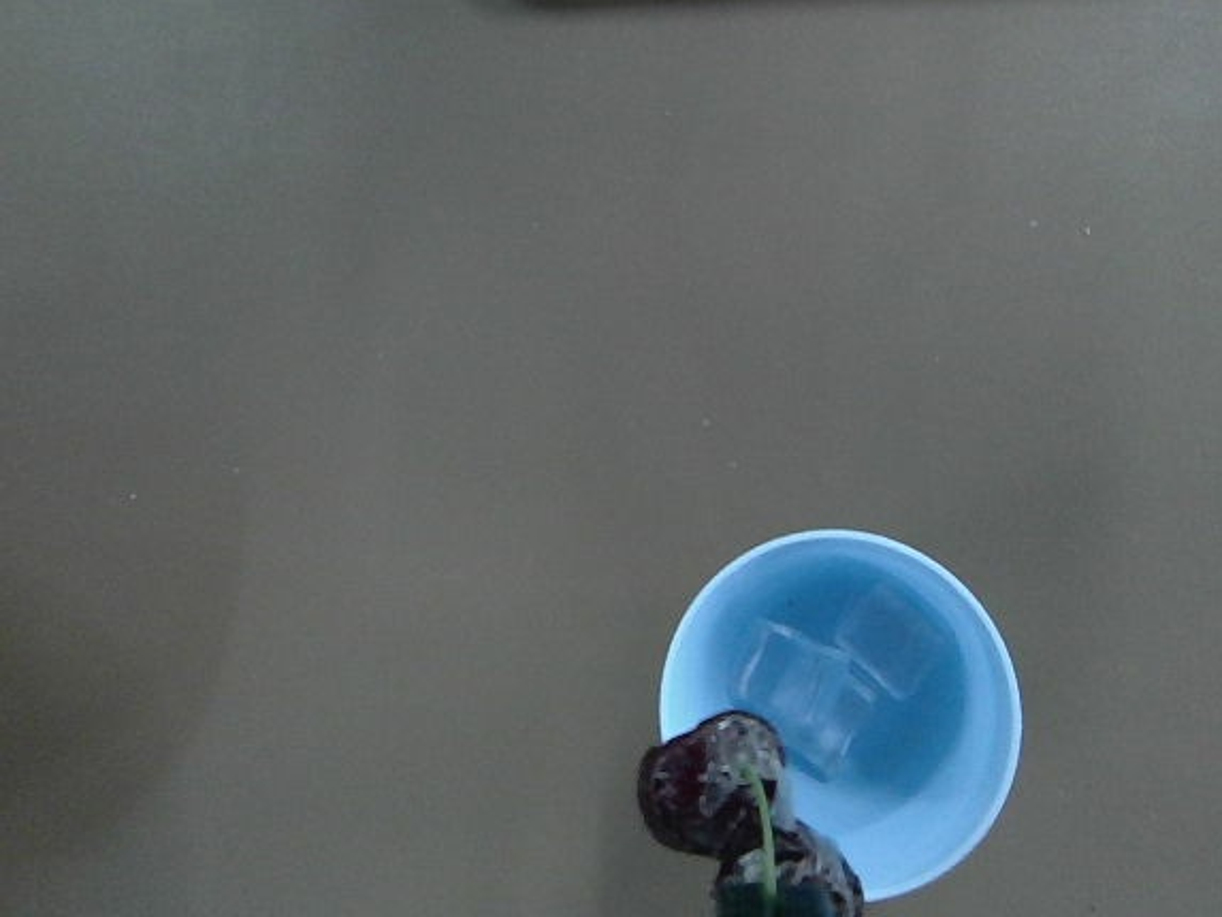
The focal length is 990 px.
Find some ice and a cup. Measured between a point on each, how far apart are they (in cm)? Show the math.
Ice: at (802, 683), depth ≈ 27.1 cm
Cup: at (837, 634), depth ≈ 26.8 cm
Gap across the image ≈ 1.7 cm
Depth gap = 27.1 - 26.8 = 0.3 cm
Distance = √(gap across the image² + depth gap²) = √(1.7² + 0.3²) = 1.7 cm
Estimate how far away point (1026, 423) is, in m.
0.293
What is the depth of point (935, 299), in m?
0.305
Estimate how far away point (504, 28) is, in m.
0.354
